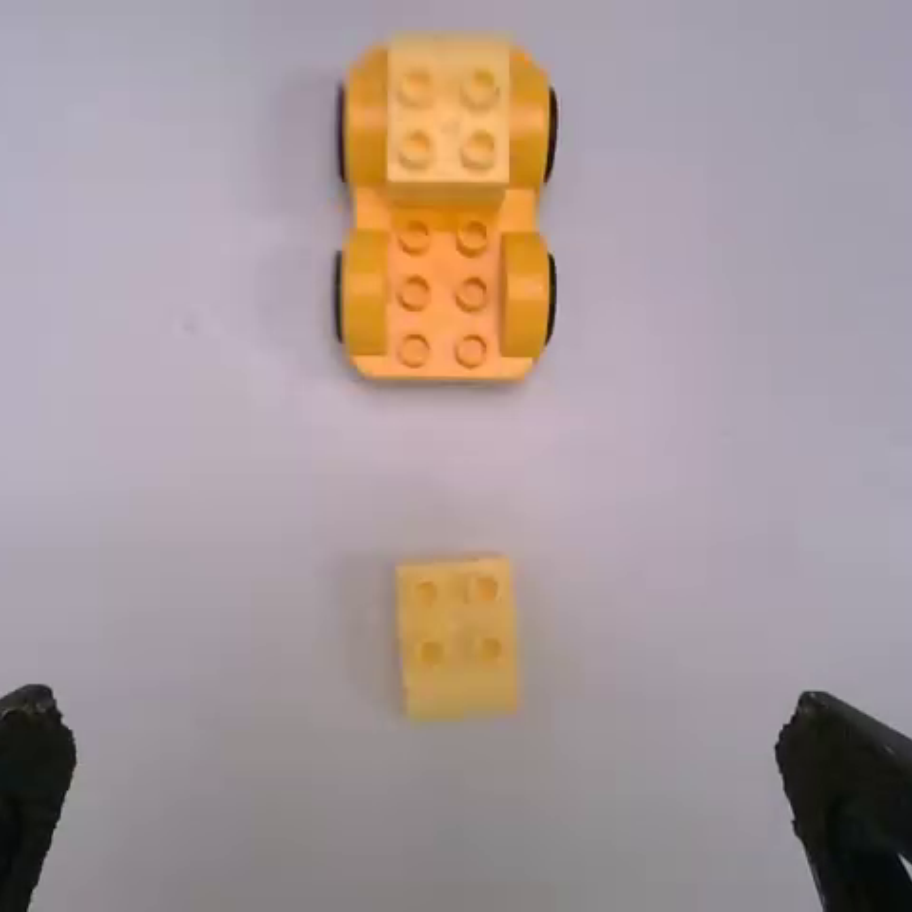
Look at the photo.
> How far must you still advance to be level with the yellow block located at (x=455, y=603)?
9.6 cm
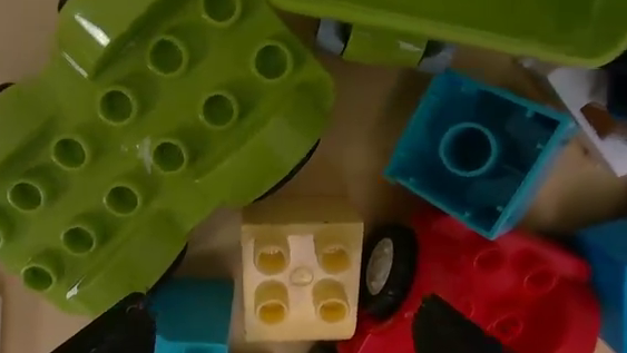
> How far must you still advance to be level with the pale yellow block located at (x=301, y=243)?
2.4 cm
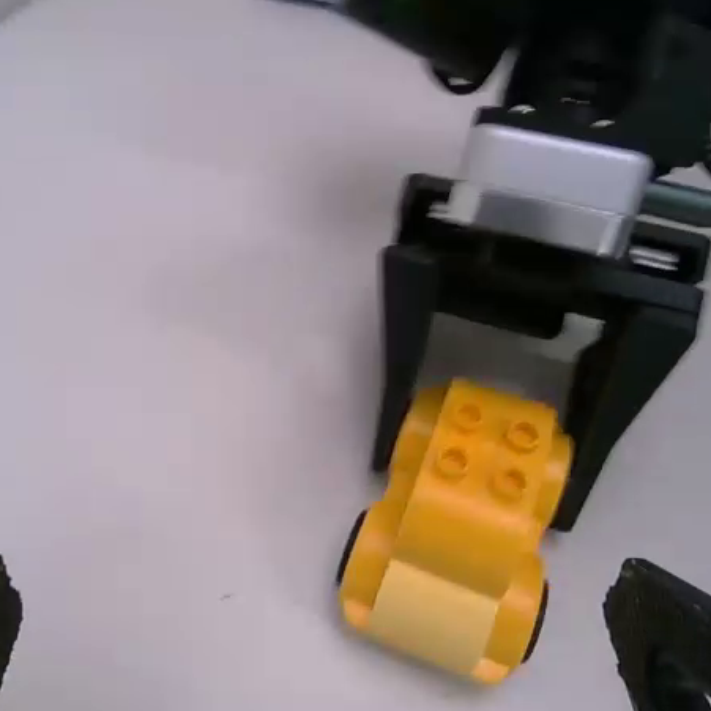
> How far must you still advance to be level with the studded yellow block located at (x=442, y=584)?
5.7 cm
